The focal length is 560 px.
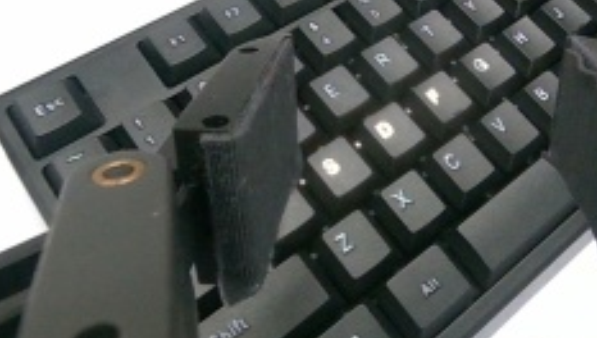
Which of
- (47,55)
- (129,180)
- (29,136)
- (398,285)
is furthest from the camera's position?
(47,55)

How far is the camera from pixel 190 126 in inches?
3.25

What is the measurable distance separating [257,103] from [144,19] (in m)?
0.12

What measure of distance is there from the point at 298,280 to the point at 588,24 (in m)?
0.12

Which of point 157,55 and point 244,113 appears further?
point 157,55

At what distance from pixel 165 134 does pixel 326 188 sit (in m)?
0.04

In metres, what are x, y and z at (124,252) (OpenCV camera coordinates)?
(-0.019, 0.009, 0.068)

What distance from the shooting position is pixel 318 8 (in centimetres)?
17.7

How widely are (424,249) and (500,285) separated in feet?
0.07

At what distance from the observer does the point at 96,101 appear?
16.3cm

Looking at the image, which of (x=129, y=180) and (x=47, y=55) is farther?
(x=47, y=55)

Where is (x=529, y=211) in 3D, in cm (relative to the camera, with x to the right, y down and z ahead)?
(6.2, 1.2, 14.4)

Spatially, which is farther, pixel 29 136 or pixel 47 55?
pixel 47 55

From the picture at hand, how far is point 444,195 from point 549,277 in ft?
0.13

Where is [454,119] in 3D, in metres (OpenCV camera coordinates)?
(0.045, -0.014, 0.154)

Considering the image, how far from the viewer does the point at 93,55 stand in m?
0.17

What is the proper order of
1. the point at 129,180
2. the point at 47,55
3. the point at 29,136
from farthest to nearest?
the point at 47,55
the point at 29,136
the point at 129,180

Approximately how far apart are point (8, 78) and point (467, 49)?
144 millimetres

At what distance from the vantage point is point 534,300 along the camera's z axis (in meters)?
0.15

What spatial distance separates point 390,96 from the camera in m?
0.16

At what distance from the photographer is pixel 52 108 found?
0.16 meters

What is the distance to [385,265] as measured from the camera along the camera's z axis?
0.460 feet

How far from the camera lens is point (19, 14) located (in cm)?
20.0
